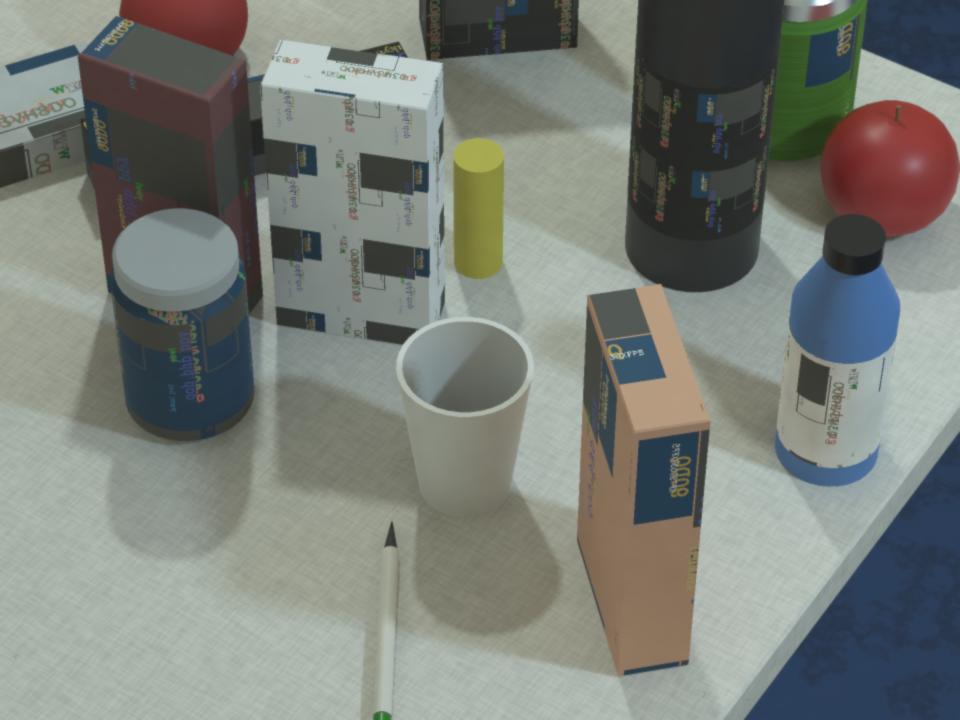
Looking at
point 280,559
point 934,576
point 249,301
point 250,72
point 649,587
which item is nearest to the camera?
point 649,587

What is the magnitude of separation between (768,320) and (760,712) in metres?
0.98

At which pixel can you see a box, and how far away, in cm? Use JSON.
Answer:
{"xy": [641, 478], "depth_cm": 130.4}

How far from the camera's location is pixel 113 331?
1.57 metres

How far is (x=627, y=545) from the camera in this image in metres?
1.34

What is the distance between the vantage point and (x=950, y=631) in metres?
2.56

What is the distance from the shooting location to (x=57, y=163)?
1659mm

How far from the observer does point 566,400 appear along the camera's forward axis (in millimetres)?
1539

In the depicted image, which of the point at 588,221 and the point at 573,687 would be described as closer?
the point at 573,687

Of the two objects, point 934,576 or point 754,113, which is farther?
point 934,576

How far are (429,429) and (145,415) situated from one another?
0.555 ft

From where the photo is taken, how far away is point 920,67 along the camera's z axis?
309.9 cm

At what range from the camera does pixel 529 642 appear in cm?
142.5

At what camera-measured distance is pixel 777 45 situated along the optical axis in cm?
149.7

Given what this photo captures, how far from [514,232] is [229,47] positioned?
211 mm

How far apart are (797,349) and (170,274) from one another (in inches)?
12.52

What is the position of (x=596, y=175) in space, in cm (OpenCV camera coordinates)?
(6.8, -10.7, 166.2)

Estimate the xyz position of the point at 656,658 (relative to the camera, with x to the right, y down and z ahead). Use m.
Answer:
(0.087, 0.147, 1.406)
